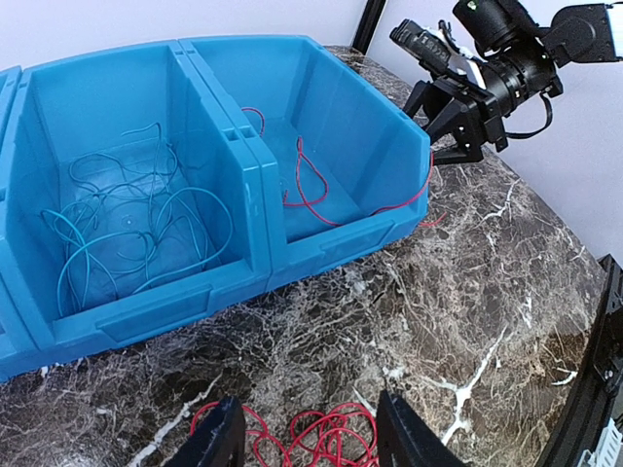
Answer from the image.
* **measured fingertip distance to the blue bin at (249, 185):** 12 centimeters
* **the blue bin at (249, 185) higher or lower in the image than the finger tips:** higher
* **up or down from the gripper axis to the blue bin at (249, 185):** up
